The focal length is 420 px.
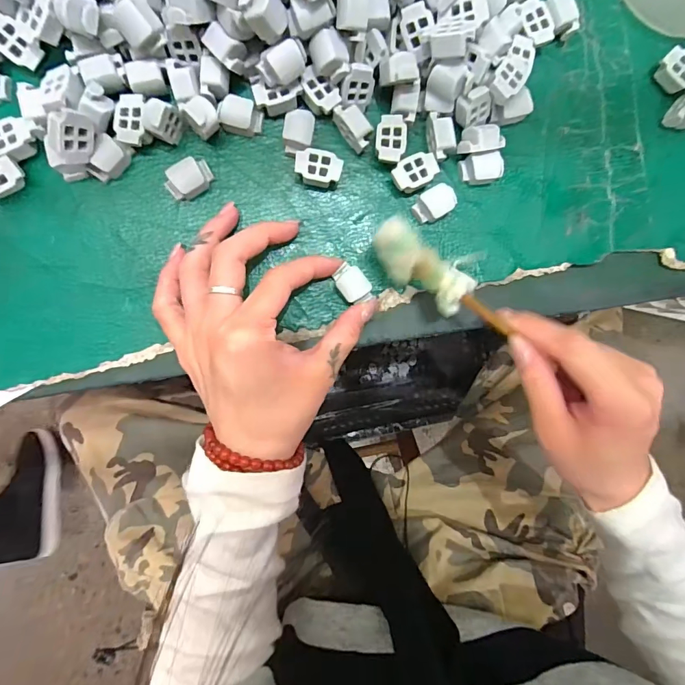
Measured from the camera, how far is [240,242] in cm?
22.4

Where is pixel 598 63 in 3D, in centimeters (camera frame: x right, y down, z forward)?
(16.5, -18.0, 25.8)

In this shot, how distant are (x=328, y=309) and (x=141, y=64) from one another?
0.568 ft

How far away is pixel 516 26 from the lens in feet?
0.794

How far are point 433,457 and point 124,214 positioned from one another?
401 mm

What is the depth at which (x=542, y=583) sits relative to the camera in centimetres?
40.6

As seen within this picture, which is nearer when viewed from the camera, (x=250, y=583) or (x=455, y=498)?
(x=250, y=583)

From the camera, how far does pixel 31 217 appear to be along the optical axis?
0.248 meters

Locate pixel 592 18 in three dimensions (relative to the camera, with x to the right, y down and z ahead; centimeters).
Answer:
(16.0, -20.9, 25.6)

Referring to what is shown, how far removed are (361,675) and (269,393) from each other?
0.253 metres

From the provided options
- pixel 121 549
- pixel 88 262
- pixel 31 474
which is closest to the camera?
pixel 88 262

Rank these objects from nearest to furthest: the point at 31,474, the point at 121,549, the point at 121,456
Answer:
the point at 121,549
the point at 121,456
the point at 31,474

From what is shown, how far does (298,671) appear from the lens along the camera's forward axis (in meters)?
0.316

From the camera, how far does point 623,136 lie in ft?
0.863

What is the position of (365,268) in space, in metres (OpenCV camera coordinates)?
(0.015, -0.047, 0.262)

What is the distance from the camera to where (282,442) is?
0.227 m

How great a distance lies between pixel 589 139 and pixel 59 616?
56.89 inches

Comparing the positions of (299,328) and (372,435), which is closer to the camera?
(299,328)

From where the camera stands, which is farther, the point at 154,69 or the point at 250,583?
the point at 250,583

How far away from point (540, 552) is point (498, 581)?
75mm

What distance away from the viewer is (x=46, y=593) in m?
1.083

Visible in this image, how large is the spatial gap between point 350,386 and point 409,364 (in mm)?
157

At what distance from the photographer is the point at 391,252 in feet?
0.732
